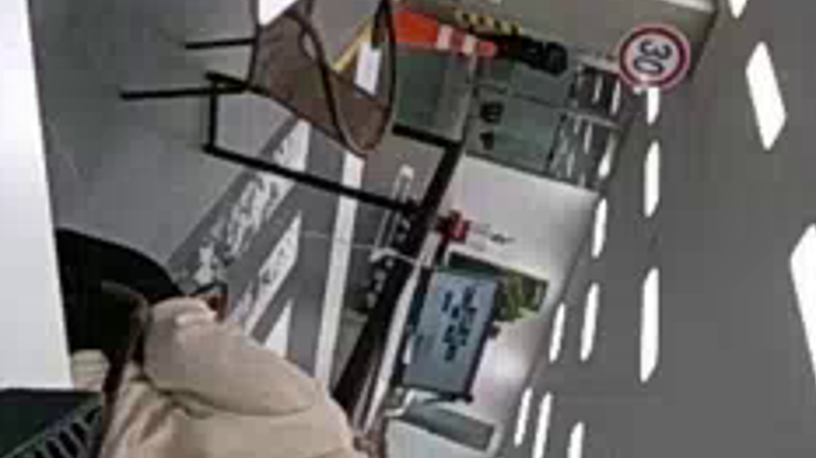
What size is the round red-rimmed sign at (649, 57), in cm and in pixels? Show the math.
Real span: about 43.8 cm
Opposite edges: (618, 57), (688, 57)
Span in the image = 688 - 618 = 70 px
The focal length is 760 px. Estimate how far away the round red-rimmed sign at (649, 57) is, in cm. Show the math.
Depth = focal length * real span / span in the image = 760 * 43.8 / 70 = 475.5 cm
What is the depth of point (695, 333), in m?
5.408
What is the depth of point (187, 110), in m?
2.623
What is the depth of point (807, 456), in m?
3.399
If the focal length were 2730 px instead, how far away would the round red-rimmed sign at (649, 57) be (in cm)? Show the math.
Depth = focal length * real span / span in the image = 2730 * 43.8 / 70 = 1708.2 cm
